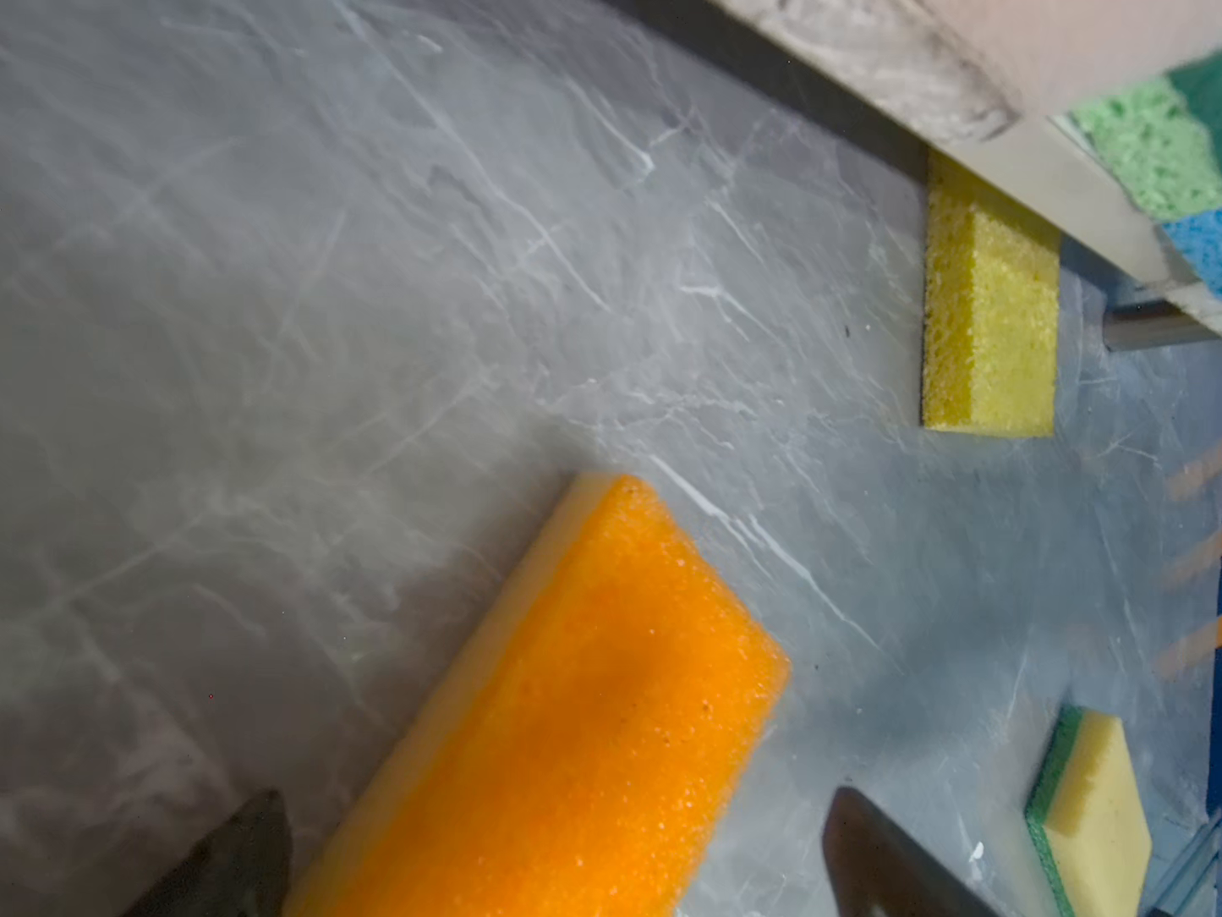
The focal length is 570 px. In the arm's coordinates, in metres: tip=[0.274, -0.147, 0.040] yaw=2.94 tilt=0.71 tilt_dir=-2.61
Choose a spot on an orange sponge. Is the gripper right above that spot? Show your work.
Orange sponge: at (540, 755)
Spot straight below the gripper: (527, 802)
Gap right in the picture ≈ 0.003 m
Gap up in the picture ≈ 0.007 m
Picture right, in the arm's axes = (cos(yaw), sin(yaw)) = (cos(2.94), sin(2.94)) = (-0.980, 0.200)
Picture up, in the arm's axes = (-sin(yaw), cos(yaw)) = (-0.200, -0.980)
Move = gap right × picture right + gap up × picture up = 0.003 × (-0.980, 0.200) + 0.007 × (-0.200, -0.980) = (-0.004, -0.006) m
Goal = tip + move = (0.274, -0.147) + (-0.004, -0.006) = (0.270, -0.153) m
Length of the move = √((-0.004)² + (-0.006)²) = 0.007 m
Lined up (within 0.02 m)? 0.007 < 0.02, so yes
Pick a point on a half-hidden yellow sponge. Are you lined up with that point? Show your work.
Half-hidden yellow sponge: at (989, 324)
Spot straight below the gripper: (527, 802)
Gap right in the picture ≈ 0.188 m
Gap up in the picture ≈ 0.107 m
Picture right, in the arm's axes = (cos(yaw), sin(yaw)) = (cos(2.94), sin(2.94)) = (-0.980, 0.200)
Picture up, in the arm's axes = (-sin(yaw), cos(yaw)) = (-0.200, -0.980)
Move = gap right × picture right + gap up × picture up = 0.188 × (-0.980, 0.200) + 0.107 × (-0.200, -0.980) = (-0.206, -0.067) m
Goal = tip + move = (0.274, -0.147) + (-0.206, -0.067) = (0.068, -0.214) m
Length of the move = √((-0.206)² + (-0.067)²) = 0.217 m
Lined up (within 0.02 m)? 0.217 ≥ 0.02, so no
